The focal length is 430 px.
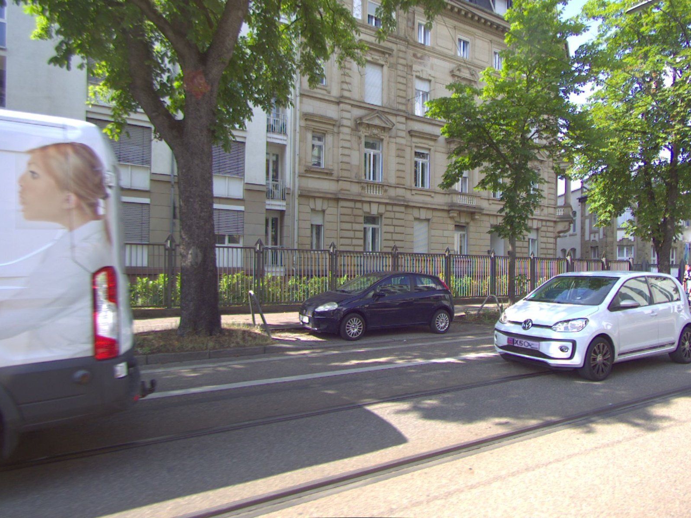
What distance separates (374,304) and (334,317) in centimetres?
99

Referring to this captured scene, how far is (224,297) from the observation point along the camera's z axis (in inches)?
515

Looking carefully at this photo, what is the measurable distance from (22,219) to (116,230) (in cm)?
53

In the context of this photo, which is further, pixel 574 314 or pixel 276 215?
pixel 276 215

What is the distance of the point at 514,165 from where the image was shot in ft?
42.1

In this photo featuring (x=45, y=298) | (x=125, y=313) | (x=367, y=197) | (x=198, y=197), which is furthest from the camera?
(x=367, y=197)

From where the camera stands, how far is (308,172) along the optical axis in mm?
20556

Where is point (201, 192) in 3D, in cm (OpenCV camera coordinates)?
(-276, -124, 832)

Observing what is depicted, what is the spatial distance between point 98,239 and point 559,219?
30.6 metres

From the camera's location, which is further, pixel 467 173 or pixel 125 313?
pixel 467 173

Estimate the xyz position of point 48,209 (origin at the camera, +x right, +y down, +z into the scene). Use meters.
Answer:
(-1.97, -0.32, 2.91)

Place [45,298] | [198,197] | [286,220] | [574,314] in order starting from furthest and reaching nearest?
[286,220]
[198,197]
[574,314]
[45,298]

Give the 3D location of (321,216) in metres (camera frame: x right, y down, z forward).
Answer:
(-1.19, -2.04, 21.06)

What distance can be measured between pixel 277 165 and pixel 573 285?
51.4ft

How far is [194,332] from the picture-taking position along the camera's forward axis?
8.25m

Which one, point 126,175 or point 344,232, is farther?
point 344,232

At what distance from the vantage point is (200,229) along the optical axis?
324 inches

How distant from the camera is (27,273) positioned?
284 cm

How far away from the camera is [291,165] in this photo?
2009 cm

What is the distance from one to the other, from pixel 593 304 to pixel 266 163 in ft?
55.7

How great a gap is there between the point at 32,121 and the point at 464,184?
2470 centimetres

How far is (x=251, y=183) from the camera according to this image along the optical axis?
19173mm

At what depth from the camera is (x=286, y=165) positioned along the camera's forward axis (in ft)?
65.9
